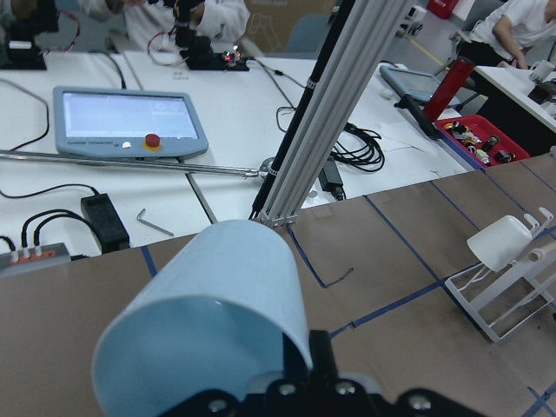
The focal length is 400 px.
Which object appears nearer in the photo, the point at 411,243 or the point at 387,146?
the point at 411,243

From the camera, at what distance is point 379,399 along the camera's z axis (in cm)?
11.4

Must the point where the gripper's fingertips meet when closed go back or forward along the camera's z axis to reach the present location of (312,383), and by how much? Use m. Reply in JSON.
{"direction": "back", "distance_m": 0.040}

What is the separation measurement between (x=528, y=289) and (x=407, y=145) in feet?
1.894

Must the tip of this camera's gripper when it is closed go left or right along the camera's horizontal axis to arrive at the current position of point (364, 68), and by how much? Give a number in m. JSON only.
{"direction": "right", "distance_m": 0.093}

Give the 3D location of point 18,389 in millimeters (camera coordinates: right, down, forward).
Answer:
(-280, 193, 425)

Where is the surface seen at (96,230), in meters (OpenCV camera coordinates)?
(-0.294, 0.036, 0.639)

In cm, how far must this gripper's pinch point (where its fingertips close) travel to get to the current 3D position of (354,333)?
48.5

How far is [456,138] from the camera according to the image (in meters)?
1.342

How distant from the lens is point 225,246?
0.564ft

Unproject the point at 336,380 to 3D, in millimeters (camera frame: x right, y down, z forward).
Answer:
(16, 51, 119)

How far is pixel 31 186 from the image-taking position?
0.685 m

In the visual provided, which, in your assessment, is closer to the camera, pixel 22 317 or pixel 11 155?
pixel 22 317

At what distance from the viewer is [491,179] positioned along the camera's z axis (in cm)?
111.7

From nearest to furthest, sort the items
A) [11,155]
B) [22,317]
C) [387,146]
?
[22,317] < [11,155] < [387,146]

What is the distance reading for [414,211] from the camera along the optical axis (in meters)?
0.891

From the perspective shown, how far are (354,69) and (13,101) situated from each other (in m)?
0.706

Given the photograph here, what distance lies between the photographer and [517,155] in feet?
4.586

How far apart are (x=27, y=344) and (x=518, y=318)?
807 mm

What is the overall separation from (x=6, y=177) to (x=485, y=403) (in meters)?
0.855

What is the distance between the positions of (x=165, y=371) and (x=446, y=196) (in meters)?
0.929

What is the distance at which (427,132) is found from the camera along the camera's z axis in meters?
1.350

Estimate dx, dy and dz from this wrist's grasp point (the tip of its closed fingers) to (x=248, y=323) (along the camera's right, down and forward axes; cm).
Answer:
(-2.7, -0.3, 3.1)

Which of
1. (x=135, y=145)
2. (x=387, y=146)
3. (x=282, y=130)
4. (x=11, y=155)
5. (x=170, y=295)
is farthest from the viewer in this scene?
(x=387, y=146)

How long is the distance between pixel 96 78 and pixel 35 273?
0.603 m

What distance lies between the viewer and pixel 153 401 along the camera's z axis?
0.162 meters
